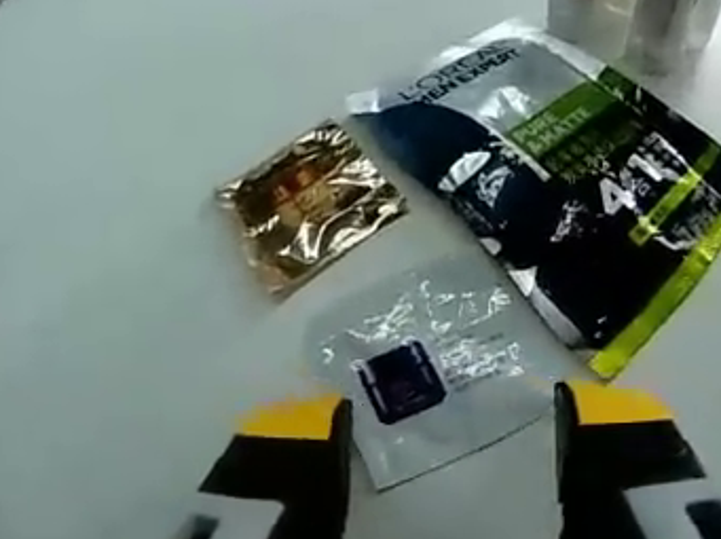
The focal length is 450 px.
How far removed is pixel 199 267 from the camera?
17.5cm

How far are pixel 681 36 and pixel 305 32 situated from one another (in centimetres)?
21.2

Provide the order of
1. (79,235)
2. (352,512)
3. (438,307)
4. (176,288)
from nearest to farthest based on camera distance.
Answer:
(352,512) < (438,307) < (176,288) < (79,235)

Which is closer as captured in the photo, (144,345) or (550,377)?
(550,377)

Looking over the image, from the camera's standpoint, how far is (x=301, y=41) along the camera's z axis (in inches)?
9.29

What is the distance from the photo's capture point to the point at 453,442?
0.418 feet

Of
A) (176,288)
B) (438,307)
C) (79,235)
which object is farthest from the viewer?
(79,235)

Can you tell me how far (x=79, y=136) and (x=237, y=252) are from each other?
0.169 m

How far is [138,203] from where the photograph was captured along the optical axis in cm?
20.0

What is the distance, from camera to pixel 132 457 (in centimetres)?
14.4

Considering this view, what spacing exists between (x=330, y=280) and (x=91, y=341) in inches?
4.44

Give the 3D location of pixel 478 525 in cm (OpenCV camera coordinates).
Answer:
(3.1, 7.8, 11.4)

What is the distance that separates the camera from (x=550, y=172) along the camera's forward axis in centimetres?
15.8

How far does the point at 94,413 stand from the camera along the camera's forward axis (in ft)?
0.506

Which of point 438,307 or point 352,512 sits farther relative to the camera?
point 438,307

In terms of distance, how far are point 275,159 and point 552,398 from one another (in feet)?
0.484

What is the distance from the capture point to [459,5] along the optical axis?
227 millimetres

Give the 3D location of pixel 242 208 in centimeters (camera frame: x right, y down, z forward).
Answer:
(-5.1, -2.4, 18.4)

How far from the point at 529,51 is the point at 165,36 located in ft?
0.841

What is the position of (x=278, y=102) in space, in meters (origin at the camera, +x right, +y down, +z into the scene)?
(-0.044, -0.082, 0.213)

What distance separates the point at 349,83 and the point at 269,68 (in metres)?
0.054

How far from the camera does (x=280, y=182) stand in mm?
187

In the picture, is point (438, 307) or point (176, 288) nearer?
point (438, 307)
